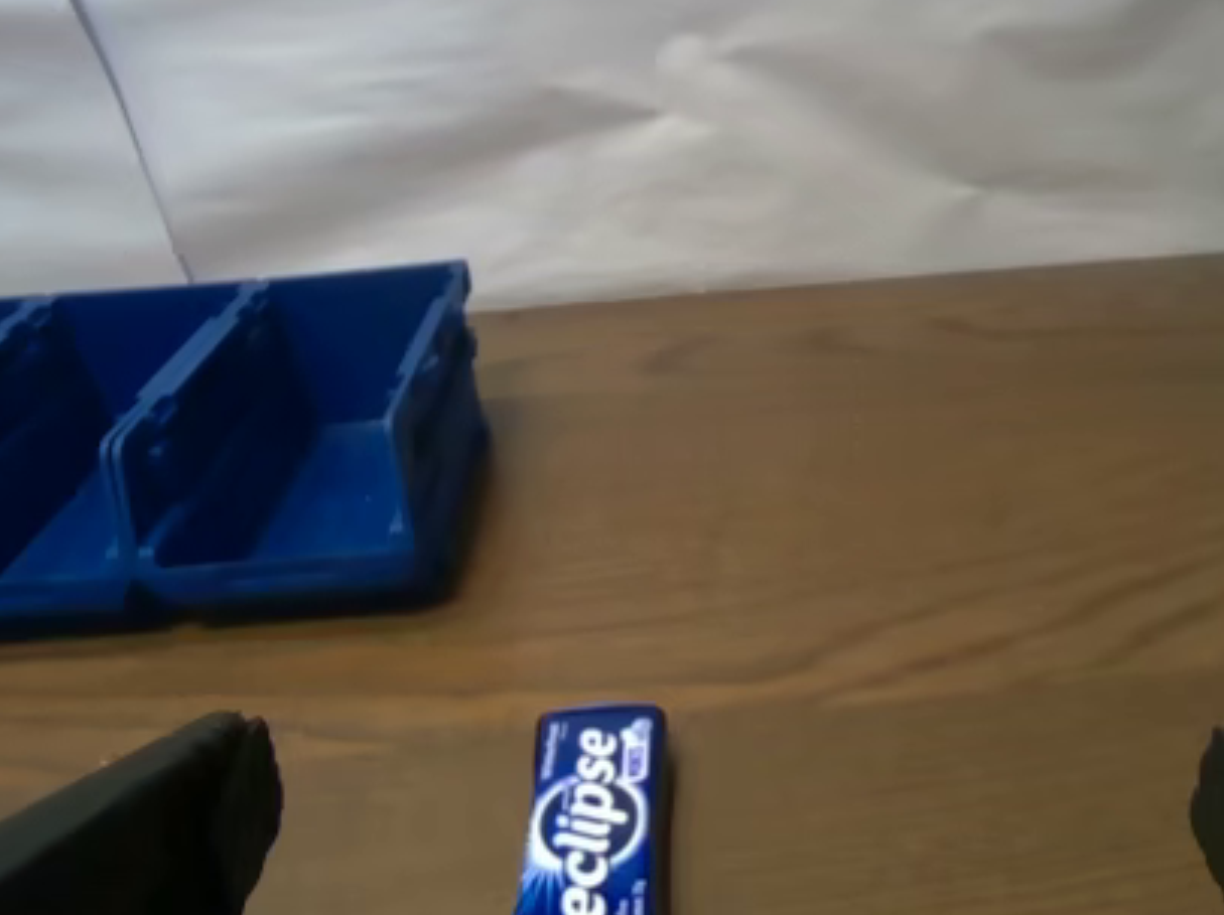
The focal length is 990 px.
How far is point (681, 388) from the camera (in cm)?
52.1
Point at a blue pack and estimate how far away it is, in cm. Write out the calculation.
Position in the image: (602, 792)
Opposite edges: (526, 827), (665, 830)
Apparent size = √((665 − 526)² + (830 − 827)²) = 139 px
Real size ≈ 3.6 cm
Distance = focal length × real size / apparent size = 990 × 3.6 / 139 = 25.6 cm
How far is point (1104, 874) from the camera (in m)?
0.266
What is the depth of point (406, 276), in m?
0.461
